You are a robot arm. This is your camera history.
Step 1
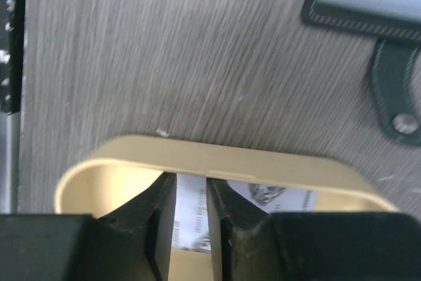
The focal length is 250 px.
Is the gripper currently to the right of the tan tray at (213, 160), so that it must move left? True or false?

False

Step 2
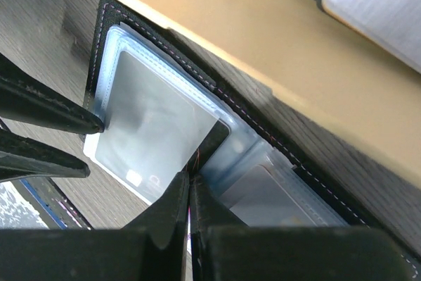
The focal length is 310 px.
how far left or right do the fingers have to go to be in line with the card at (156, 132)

1.4 cm left

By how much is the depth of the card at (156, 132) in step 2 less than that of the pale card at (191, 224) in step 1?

4.7 cm

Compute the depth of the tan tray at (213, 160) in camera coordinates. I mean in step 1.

13.5 cm

